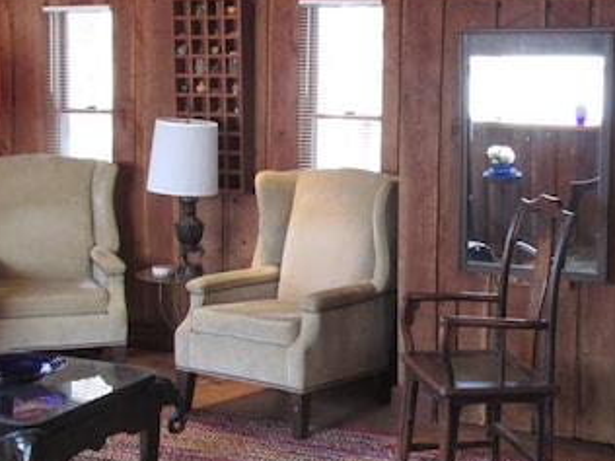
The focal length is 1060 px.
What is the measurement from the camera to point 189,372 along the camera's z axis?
452 cm

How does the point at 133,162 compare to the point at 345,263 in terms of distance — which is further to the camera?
the point at 133,162

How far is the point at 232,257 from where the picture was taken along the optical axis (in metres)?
5.61

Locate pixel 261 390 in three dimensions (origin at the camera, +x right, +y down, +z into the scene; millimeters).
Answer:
(-211, 749, 5011)

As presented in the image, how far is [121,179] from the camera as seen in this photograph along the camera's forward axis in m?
5.82

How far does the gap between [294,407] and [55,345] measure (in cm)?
135

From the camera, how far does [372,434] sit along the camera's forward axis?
4.28 metres

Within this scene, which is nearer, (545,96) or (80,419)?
(80,419)

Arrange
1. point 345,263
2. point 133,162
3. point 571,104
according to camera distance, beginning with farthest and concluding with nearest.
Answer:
point 133,162, point 345,263, point 571,104

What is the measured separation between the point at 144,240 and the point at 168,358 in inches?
26.5

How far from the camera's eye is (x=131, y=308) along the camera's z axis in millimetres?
5934

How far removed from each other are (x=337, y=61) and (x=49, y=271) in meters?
1.78

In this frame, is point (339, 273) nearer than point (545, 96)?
No

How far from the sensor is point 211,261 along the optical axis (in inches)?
223

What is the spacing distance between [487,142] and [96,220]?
2.25 m

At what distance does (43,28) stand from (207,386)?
227 cm

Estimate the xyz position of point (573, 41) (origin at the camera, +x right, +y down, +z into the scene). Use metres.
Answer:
(1.00, -0.71, 3.94)

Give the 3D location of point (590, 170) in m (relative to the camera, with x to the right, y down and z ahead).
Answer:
(1.09, -0.23, 4.00)

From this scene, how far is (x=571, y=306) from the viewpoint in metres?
4.08

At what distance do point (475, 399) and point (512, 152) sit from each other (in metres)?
1.21

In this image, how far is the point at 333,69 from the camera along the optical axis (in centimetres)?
522

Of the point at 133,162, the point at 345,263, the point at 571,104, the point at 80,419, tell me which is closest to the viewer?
the point at 80,419

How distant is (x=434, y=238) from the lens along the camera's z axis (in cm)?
434
